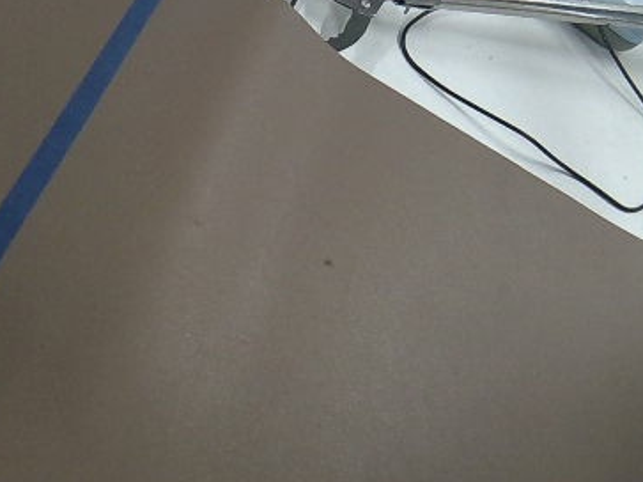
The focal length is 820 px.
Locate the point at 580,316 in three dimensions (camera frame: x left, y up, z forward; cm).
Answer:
(-12.5, -3.6, 41.1)

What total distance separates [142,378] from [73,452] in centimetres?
3.5

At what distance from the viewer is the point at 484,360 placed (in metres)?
0.37

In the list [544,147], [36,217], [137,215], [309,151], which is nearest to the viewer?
[36,217]

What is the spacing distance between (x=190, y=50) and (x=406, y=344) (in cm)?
16.0

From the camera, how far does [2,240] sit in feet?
0.93

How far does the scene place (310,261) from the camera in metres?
0.34

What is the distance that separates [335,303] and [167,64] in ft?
0.42

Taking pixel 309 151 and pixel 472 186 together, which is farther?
pixel 472 186

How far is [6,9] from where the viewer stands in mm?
325

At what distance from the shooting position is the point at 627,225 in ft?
2.13

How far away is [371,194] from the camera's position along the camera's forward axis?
1.247 feet

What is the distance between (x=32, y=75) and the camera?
31.8cm

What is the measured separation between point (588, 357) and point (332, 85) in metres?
0.18

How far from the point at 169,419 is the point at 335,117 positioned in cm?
17.1

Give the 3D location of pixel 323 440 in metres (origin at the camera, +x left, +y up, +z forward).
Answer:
(0.000, -0.075, 0.312)

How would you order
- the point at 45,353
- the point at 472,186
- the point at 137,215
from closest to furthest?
1. the point at 45,353
2. the point at 137,215
3. the point at 472,186

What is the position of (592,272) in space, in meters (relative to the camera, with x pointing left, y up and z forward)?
(-0.137, -0.016, 0.430)

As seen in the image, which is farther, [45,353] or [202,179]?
[202,179]

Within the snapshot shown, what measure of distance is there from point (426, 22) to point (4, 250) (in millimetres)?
444

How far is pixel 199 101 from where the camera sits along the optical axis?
1.160 ft

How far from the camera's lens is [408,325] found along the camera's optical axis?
1.167 ft

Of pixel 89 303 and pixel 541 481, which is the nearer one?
pixel 89 303
